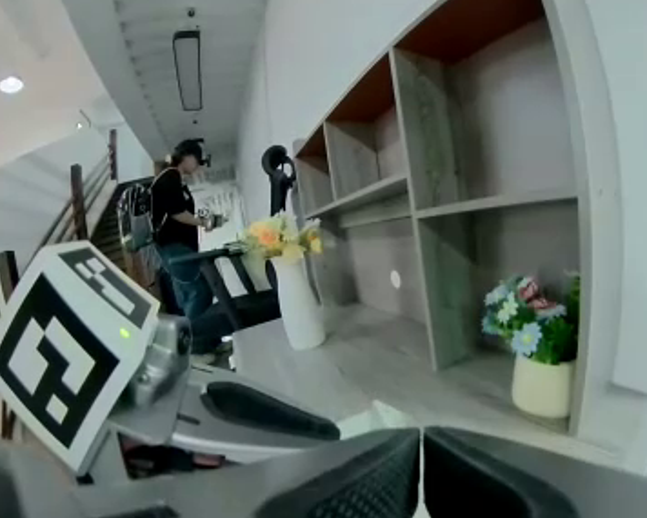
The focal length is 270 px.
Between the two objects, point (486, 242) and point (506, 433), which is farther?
point (486, 242)

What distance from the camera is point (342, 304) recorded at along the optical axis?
1003 millimetres

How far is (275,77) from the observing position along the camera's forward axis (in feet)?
5.19

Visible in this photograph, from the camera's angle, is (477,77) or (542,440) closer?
(542,440)

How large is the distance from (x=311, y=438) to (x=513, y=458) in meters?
0.12

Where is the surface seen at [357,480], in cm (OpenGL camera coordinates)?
(0.5, -6.0, -6.2)

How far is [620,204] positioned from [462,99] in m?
0.32

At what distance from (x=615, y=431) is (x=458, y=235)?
364mm

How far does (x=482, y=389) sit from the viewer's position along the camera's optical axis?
0.32m

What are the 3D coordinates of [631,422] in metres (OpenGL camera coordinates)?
(0.331, -0.184, -0.146)

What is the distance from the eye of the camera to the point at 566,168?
0.847 ft

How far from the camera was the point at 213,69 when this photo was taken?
2.57 meters

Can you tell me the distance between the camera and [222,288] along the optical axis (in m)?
1.11

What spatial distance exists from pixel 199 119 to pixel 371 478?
423.3 cm

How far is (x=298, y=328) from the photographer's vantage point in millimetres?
685

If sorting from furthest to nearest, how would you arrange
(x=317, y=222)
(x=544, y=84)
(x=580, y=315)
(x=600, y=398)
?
(x=317, y=222) → (x=544, y=84) → (x=600, y=398) → (x=580, y=315)

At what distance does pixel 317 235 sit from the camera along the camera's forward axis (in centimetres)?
65.3

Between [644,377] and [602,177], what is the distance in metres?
0.27

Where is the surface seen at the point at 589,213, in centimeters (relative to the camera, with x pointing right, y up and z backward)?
(21.1, 4.6, -15.6)

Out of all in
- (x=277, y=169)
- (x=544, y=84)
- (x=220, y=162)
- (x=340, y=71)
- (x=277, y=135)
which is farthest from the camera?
(x=220, y=162)

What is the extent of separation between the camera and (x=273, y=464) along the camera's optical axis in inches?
2.78

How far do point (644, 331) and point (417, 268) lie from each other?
0.48 m

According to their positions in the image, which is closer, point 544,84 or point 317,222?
point 544,84
